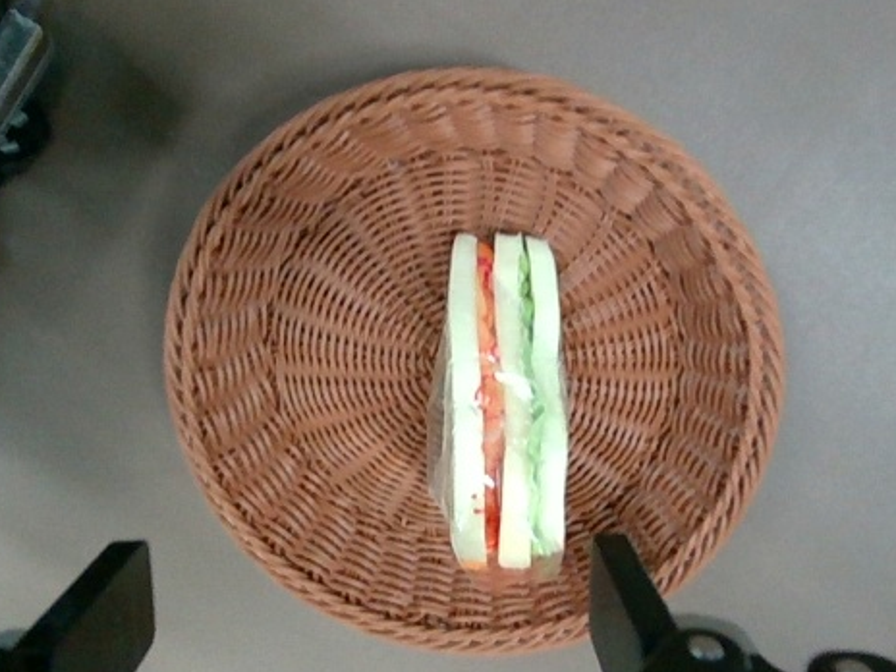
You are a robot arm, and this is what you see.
If one sentence says the basket at (304, 327) is not left of centre and another says the basket at (304, 327) is not right of centre, which sentence is correct, the second or the first?
=> the second
Is it false that the basket at (304, 327) sits left of the photo's centre?
=> no
